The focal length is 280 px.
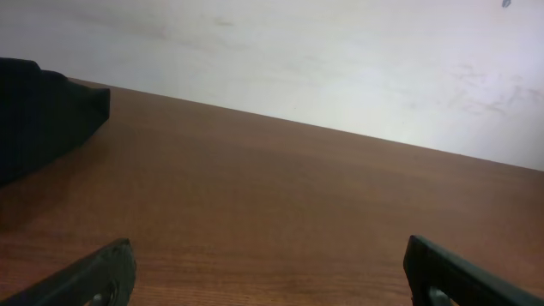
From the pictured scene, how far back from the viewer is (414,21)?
546 millimetres

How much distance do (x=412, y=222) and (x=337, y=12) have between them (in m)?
0.40

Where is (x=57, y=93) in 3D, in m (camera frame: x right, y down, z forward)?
(-0.272, -0.075, 0.348)

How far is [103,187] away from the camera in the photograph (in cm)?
33.2

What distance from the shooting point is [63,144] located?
13.13 inches

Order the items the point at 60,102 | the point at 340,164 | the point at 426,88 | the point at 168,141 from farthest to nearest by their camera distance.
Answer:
the point at 426,88 → the point at 340,164 → the point at 168,141 → the point at 60,102

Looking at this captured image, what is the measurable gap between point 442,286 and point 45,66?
70.7 cm

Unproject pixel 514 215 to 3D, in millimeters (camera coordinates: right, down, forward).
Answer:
(454, 117, 516)

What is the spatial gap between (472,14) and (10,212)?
2.574 ft

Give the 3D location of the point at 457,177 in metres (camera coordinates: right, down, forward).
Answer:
(0.404, 0.052, 0.601)

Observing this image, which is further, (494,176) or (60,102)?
(494,176)

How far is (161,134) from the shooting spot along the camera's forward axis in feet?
1.52

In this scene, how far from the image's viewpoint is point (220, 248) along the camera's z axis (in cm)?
29.8

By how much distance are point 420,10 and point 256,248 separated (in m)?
0.54

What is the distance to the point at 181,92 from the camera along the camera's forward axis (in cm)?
58.8

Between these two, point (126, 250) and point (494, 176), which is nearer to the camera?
point (126, 250)

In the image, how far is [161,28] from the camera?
1.714 ft

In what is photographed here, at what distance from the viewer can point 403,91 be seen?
62.1 cm

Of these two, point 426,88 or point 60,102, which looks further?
point 426,88

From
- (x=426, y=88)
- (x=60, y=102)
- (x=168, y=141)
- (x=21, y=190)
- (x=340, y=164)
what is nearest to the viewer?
(x=21, y=190)

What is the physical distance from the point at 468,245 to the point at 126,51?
0.68m

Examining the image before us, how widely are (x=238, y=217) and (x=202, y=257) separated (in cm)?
7.4

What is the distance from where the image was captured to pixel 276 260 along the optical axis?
30.2cm
